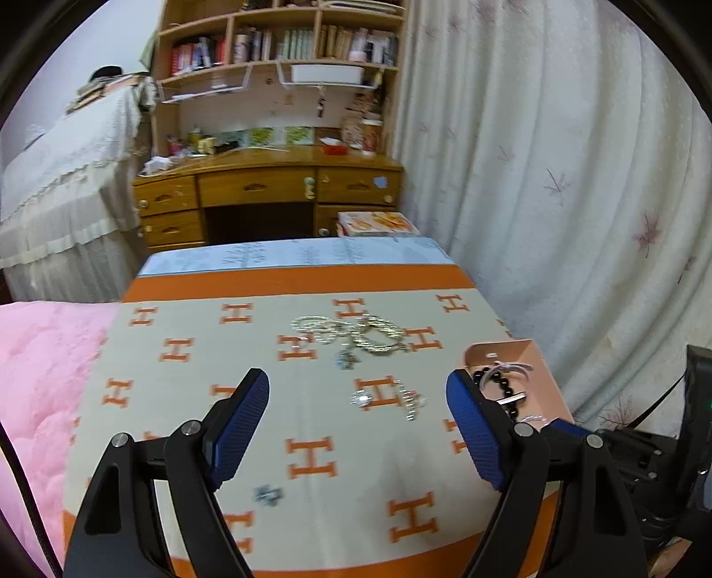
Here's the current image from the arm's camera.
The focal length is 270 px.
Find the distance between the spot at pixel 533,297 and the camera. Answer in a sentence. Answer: The estimated depth of the spot at pixel 533,297 from the camera is 464mm.
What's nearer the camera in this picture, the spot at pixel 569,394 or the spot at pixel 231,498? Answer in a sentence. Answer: Measured from the camera, the closer of the spot at pixel 569,394 and the spot at pixel 231,498 is the spot at pixel 231,498.
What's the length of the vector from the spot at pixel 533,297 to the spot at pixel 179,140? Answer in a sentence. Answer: Measured in 3D, the distance from the spot at pixel 533,297 to the spot at pixel 179,140 is 1685mm.
